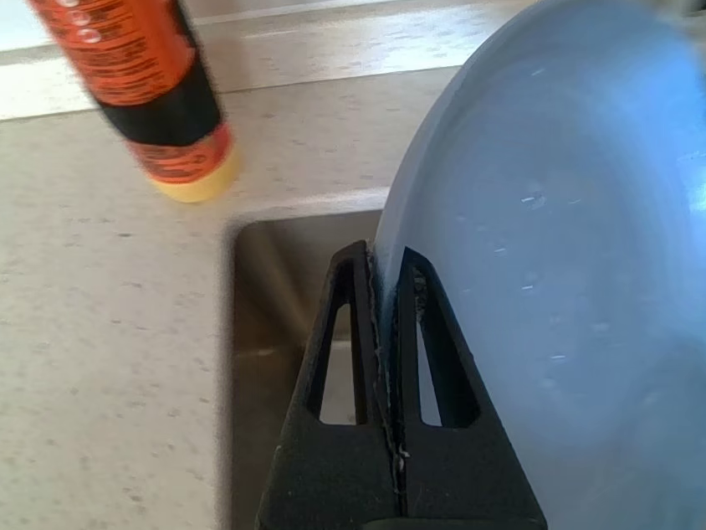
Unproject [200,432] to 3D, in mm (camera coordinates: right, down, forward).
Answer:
(-69, 76, 238)

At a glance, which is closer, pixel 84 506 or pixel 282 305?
pixel 84 506

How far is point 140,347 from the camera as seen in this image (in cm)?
25.5

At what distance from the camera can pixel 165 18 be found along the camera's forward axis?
0.661 ft

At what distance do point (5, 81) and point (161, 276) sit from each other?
15.2cm

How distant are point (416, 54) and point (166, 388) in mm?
212

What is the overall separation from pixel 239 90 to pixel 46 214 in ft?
0.413

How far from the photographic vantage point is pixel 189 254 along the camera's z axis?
270 mm

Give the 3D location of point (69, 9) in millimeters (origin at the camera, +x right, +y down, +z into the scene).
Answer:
(-95, -85, 178)

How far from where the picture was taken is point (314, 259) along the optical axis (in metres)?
0.326

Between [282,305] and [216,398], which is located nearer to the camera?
[216,398]

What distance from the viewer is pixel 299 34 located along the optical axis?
0.913ft

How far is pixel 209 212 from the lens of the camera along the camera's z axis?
27.7 cm

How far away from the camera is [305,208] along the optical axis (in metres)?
0.276

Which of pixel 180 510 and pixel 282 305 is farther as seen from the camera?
pixel 282 305

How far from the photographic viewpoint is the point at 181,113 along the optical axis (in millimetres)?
229

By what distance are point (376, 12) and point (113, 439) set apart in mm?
241

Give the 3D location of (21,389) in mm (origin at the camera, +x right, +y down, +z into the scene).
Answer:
(-161, 61, 251)

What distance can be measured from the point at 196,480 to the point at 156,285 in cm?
9.6

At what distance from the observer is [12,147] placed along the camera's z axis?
0.307 metres

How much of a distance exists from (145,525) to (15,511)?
0.062m
